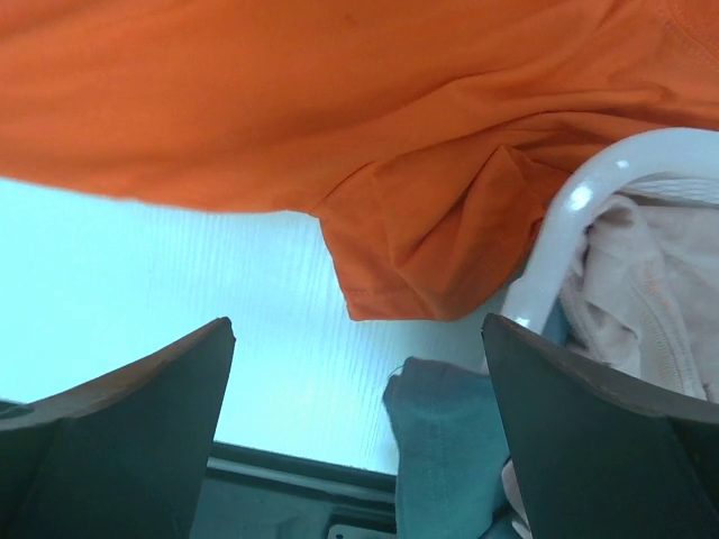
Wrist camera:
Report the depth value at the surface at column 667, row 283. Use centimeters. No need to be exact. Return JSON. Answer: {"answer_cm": 21}
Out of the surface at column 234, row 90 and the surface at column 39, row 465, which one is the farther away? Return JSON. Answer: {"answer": "surface at column 234, row 90"}
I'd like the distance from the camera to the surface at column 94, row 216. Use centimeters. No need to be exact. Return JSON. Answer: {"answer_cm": 28}
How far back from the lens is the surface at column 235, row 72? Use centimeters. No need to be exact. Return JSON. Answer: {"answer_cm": 24}
